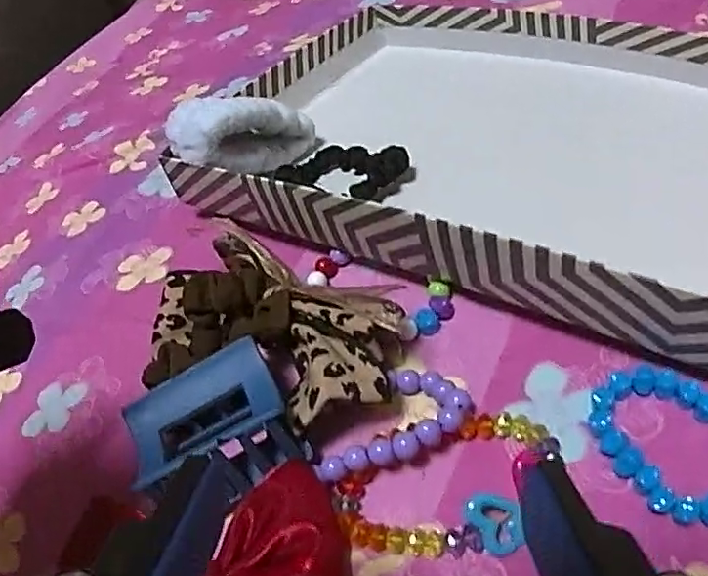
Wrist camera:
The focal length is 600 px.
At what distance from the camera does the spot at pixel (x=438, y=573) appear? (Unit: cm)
17.8 cm
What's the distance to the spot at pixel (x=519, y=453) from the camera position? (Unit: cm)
19.9 cm
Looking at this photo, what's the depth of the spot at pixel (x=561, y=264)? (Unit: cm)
19.7 cm
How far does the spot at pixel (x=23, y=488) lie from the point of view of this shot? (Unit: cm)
25.2 cm
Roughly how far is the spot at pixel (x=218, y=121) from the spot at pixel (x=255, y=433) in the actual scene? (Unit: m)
0.176 m
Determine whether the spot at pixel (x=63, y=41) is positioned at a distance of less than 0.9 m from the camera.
No
